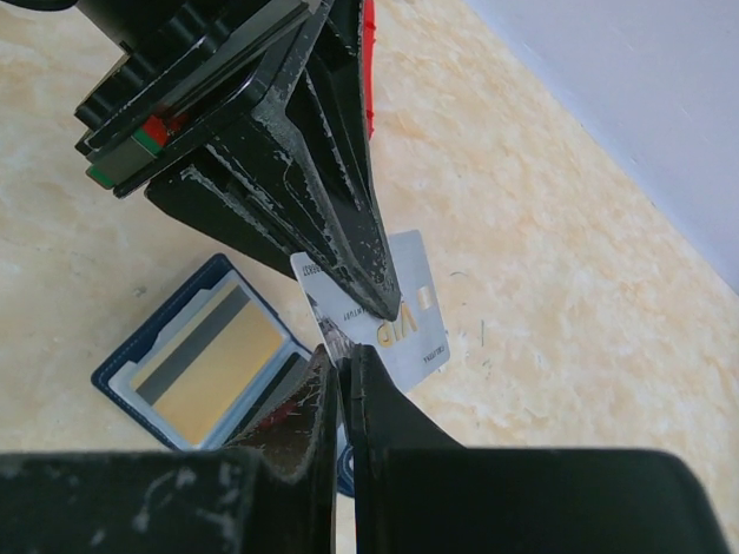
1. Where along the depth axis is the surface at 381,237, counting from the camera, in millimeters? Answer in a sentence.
From the viewpoint of this photo, the surface at 381,237 is 165 millimeters away.
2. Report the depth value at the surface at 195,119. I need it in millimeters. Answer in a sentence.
From the lens, the surface at 195,119 is about 113 millimeters away.
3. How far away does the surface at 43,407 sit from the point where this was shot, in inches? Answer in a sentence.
In this image, the depth of the surface at 43,407 is roughly 10.4 inches.
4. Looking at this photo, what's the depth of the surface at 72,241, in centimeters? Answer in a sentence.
Looking through the camera, the surface at 72,241 is about 30.2 centimeters away.
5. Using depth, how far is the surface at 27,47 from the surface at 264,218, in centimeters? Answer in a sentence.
The straight-line distance between the surface at 27,47 and the surface at 264,218 is 31.1 centimeters.
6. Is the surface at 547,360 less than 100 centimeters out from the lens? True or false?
true
